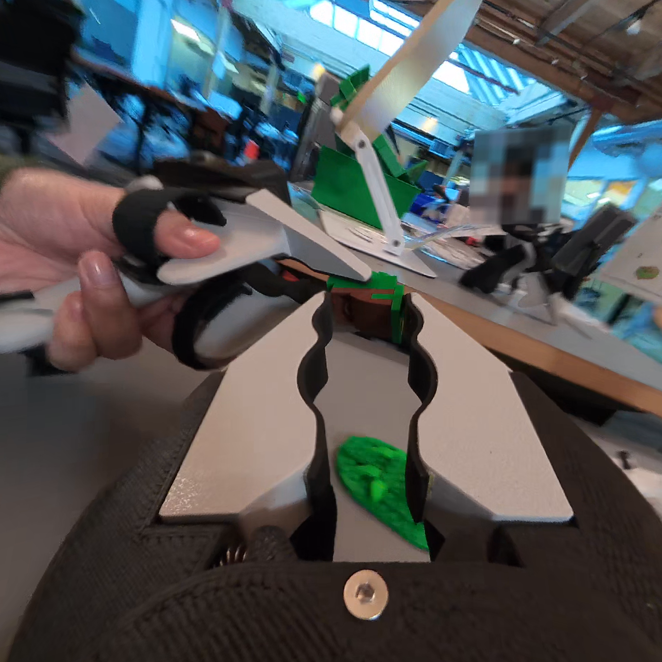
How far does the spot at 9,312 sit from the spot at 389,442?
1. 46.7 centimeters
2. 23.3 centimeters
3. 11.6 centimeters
2. 23.3 centimeters
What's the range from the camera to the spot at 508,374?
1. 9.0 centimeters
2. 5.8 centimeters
1. 9.0 centimeters
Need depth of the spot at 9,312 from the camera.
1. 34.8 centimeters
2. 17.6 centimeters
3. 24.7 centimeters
2. 17.6 centimeters
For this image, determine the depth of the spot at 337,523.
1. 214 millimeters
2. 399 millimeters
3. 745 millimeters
1. 214 millimeters
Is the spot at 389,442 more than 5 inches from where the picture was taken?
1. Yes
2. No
1. Yes
